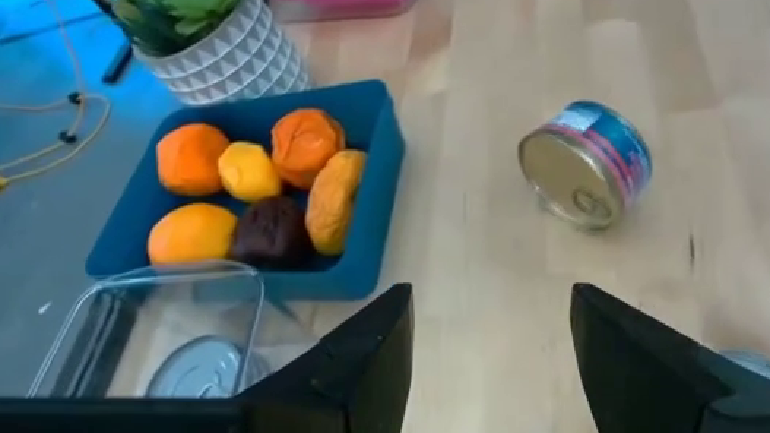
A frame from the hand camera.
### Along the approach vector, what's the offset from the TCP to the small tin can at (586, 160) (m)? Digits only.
0.197

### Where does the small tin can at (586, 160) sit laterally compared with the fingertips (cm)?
8.0 to the right

